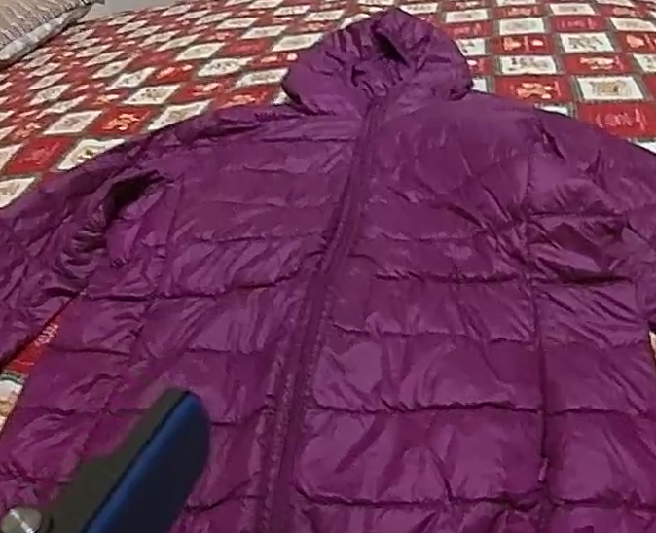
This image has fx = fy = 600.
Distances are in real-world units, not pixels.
The vector from the spot at column 625, row 265 to the spot at column 7, row 19 has a length of one thousand six hundred seventy-six millimetres.
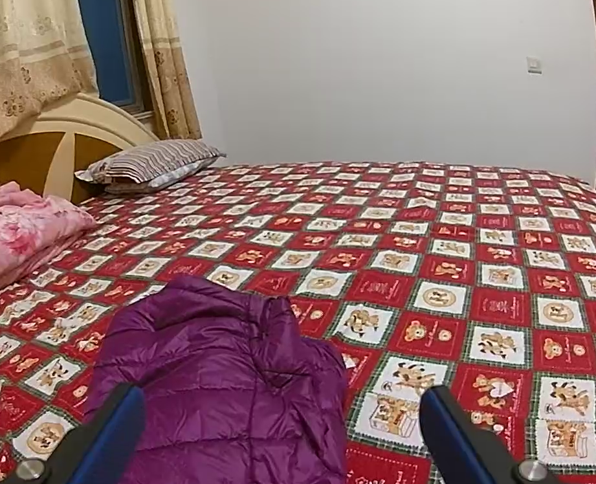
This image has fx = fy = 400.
The vector from the spot at column 464, row 138 to the spot at column 318, row 103 has a length of nine hundred seven millimetres.
